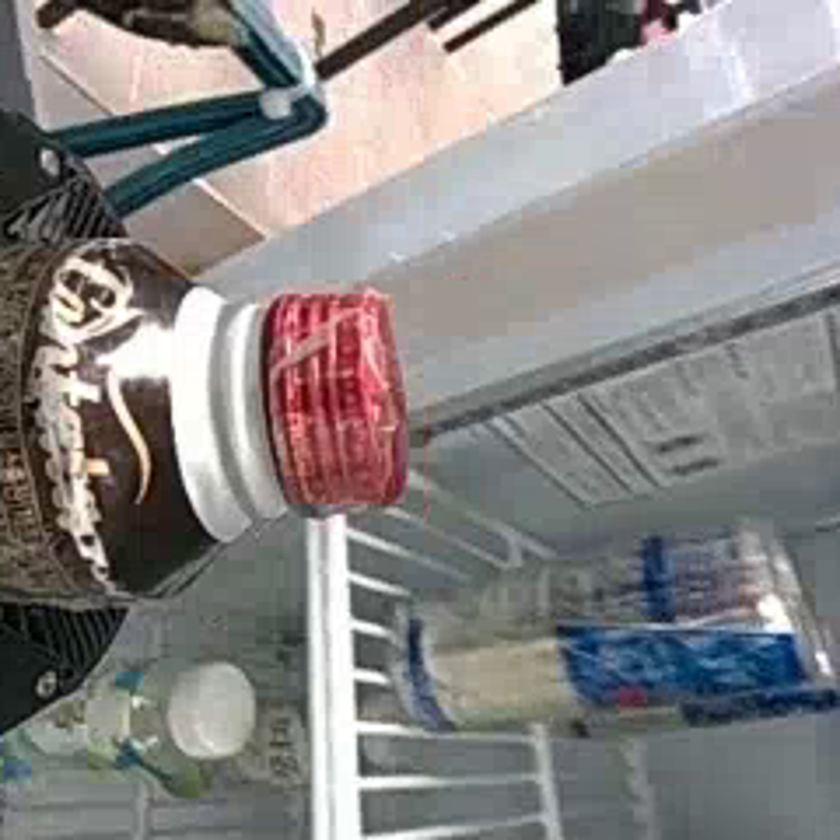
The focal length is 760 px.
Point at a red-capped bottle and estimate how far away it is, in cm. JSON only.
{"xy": [43, 418], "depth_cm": 11.1}
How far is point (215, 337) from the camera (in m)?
0.129
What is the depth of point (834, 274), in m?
0.243
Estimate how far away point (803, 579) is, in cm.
49.0
